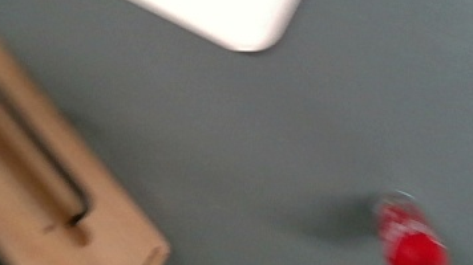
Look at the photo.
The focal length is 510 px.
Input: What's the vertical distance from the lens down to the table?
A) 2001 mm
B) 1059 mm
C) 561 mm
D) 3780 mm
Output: C
